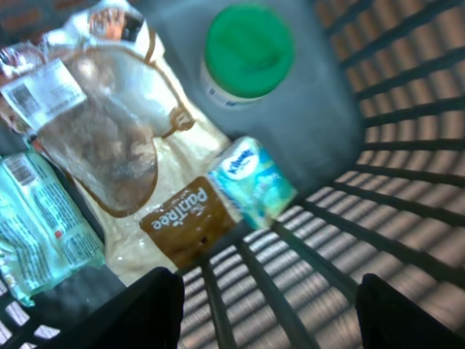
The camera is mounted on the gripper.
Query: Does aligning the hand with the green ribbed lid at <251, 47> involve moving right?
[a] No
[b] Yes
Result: a
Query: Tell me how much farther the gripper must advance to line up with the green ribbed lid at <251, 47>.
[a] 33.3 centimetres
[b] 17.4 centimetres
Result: b
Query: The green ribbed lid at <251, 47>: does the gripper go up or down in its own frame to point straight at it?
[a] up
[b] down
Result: a
